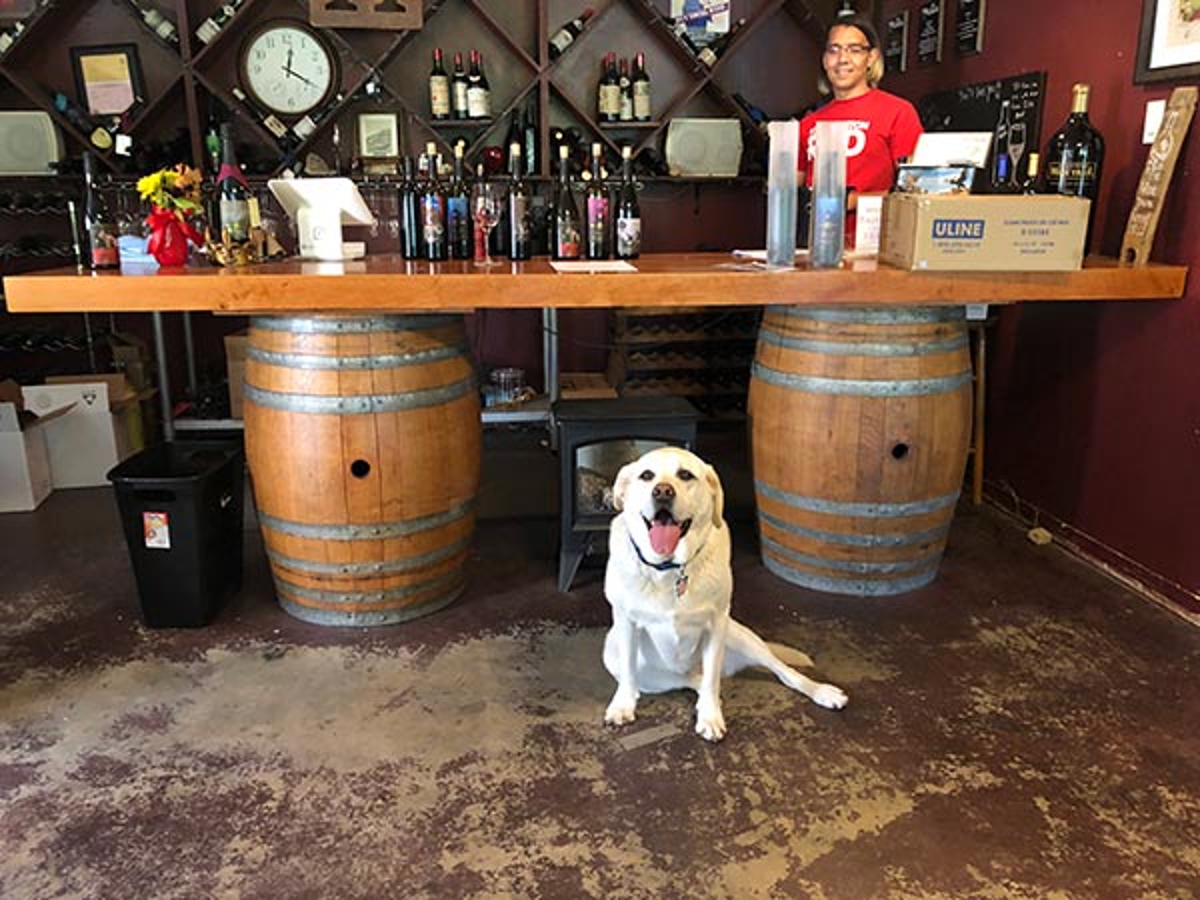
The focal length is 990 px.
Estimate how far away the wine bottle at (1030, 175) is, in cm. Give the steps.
Endpoints: (1033, 151), (1030, 194)
Physical size: about 13.1 cm
Size in pixels = sqrt((1033 - 1030)^2 + (194 - 151)^2) = 43 px
Depth = focal length * physical size / size in pixels = 990 * 13.1 / 43 = 301.6 cm
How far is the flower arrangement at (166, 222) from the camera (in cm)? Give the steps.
Endpoints: (166, 168), (183, 267)
Physical size: about 27.8 cm
Size in pixels = sqrt((183 - 166)^2 + (267 - 168)^2) = 100 px
Depth = focal length * physical size / size in pixels = 990 * 27.8 / 100 = 275.2 cm
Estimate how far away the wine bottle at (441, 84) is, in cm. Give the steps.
Endpoints: (438, 47), (440, 120)
Physical size: about 34.7 cm
Size in pixels = sqrt((440 - 438)^2 + (120 - 47)^2) = 73 px
Depth = focal length * physical size / size in pixels = 990 * 34.7 / 73 = 470.6 cm
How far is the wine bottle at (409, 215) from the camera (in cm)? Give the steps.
Endpoints: (406, 157), (411, 260)
Physical size: about 30.8 cm
Size in pixels = sqrt((411 - 406)^2 + (260 - 157)^2) = 103 px
Depth = focal length * physical size / size in pixels = 990 * 30.8 / 103 = 296.0 cm
